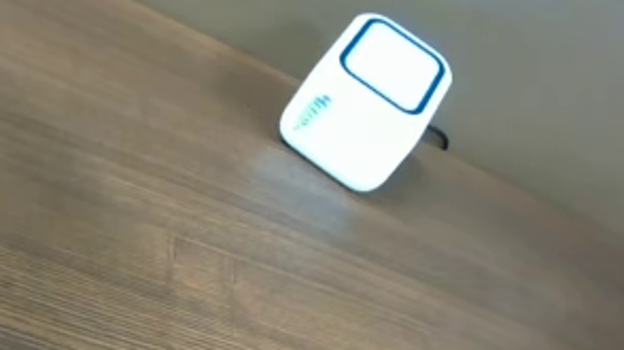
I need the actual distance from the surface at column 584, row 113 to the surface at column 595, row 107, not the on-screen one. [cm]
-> 1.0 cm.
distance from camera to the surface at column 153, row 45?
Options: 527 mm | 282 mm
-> 527 mm
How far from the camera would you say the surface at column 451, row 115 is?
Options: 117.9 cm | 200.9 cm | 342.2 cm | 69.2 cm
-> 69.2 cm
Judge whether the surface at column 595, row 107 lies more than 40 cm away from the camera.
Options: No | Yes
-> Yes
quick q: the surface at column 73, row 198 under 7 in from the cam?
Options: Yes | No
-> No
